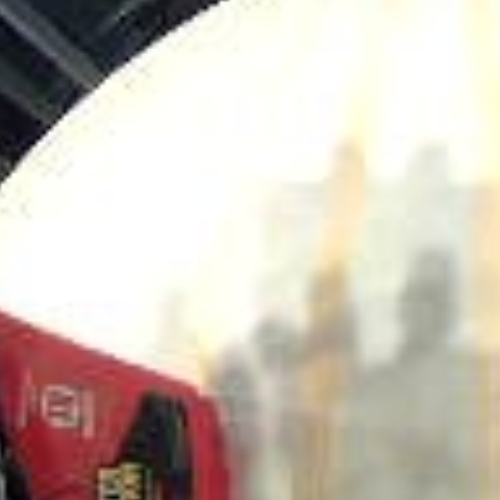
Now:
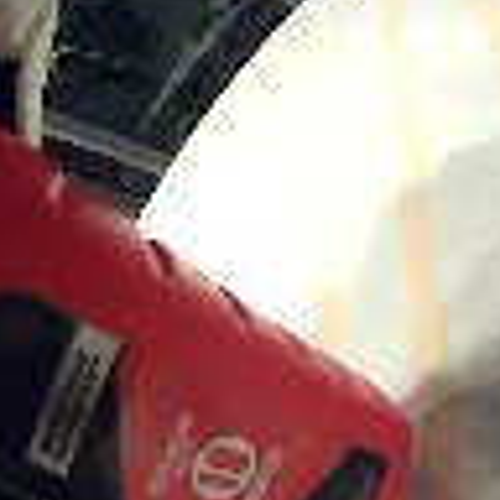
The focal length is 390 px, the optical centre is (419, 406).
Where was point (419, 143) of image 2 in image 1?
[257, 157]
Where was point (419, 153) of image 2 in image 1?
[252, 167]
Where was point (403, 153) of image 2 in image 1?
[242, 163]
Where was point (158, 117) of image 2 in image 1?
[113, 29]
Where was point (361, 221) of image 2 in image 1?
[189, 215]
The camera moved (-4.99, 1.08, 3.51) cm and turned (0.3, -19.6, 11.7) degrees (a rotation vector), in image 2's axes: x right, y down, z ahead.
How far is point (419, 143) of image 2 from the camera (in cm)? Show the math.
Same point in image 1: (257, 157)
Lens distortion: too large to triangulate
Estimated depth ≈ 18.1 cm
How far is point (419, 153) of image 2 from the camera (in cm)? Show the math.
Same point in image 1: (252, 167)
Lens distortion: too large to triangulate
Estimated depth ≈ 17.9 cm
